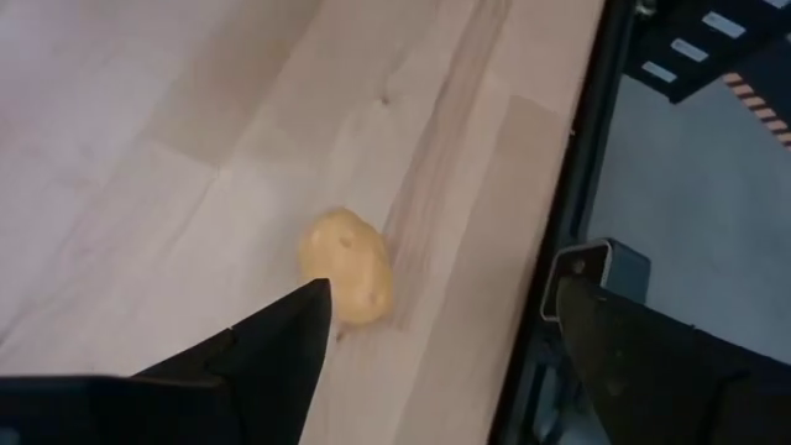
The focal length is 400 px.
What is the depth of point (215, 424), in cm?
5.2
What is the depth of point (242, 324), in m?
0.076
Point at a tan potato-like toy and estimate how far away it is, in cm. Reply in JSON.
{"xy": [341, 246], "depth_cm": 18.8}
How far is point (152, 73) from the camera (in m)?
0.222
